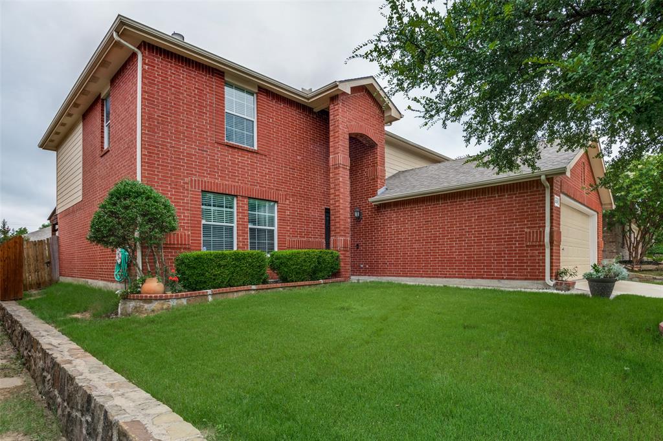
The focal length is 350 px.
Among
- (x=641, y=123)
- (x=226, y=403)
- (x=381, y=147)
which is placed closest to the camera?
(x=226, y=403)

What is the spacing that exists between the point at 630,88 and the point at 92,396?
489 centimetres

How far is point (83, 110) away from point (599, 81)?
12.7 meters

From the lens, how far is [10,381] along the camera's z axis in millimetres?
4680

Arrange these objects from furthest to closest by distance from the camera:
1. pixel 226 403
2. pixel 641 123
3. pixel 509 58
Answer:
pixel 509 58
pixel 641 123
pixel 226 403

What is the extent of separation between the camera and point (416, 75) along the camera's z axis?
438 cm

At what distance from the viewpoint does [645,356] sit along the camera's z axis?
139 inches

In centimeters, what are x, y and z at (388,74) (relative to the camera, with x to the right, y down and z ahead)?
(74, -192, 463)

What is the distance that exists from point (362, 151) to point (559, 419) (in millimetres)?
10175

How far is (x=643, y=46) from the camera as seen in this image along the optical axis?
2756 millimetres

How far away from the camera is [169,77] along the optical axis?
8.01m

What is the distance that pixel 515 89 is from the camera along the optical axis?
436cm

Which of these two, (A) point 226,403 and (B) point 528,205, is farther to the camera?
(B) point 528,205

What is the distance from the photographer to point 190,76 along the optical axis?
8.34 m

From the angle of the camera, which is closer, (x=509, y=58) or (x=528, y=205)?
(x=509, y=58)

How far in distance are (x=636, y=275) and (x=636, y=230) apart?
800 centimetres

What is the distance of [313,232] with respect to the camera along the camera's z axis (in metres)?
10.7

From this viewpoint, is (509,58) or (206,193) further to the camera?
(206,193)

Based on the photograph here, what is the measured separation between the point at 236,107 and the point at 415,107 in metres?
6.06

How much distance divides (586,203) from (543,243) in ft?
13.7

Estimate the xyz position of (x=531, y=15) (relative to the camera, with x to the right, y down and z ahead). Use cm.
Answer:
(214, -219, 377)

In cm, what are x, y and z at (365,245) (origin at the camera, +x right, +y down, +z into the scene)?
(109, 80, 1129)

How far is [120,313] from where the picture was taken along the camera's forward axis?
634cm
